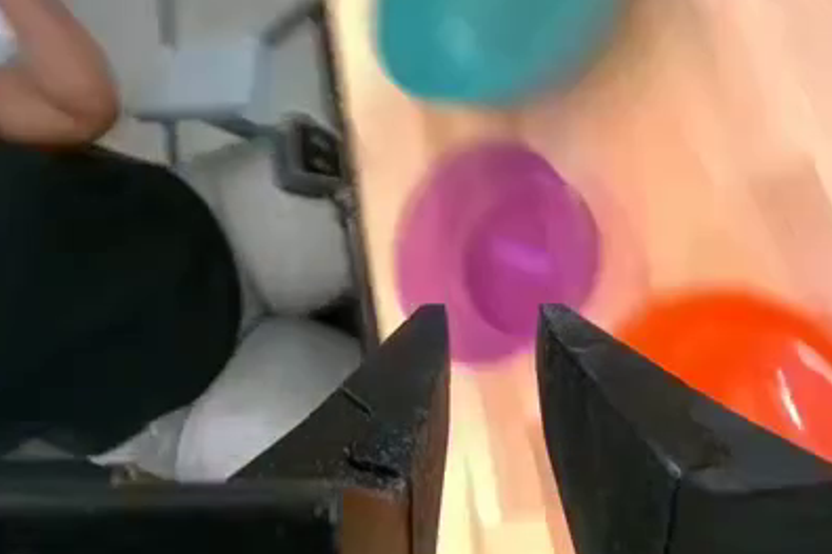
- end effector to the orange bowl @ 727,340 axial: 17.3 cm.
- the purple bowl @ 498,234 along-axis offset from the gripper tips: 27.0 cm.
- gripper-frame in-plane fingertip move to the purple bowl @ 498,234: 2.3 cm to the right, 8.6 cm down.
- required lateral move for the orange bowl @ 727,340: Right.
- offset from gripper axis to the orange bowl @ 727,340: 11.8 cm to the right, 9.9 cm down.
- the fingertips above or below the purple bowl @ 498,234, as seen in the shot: Below.
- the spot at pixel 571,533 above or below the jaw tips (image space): Below.
